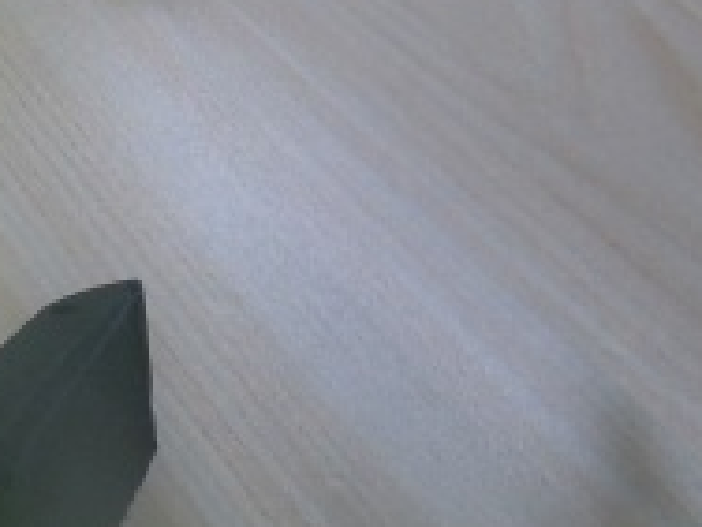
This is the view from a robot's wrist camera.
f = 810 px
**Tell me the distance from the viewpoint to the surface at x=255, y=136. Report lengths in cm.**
14.9 cm

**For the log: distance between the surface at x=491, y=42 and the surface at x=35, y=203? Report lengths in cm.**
8.9 cm

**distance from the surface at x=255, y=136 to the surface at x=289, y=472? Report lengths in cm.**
6.1 cm

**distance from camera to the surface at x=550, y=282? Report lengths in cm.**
13.6 cm

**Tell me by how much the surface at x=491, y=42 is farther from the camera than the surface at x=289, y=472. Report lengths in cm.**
2.9 cm

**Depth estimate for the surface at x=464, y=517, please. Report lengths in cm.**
12.2 cm

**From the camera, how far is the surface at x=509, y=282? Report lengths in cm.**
13.6 cm

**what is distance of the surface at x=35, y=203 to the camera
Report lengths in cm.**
14.6 cm

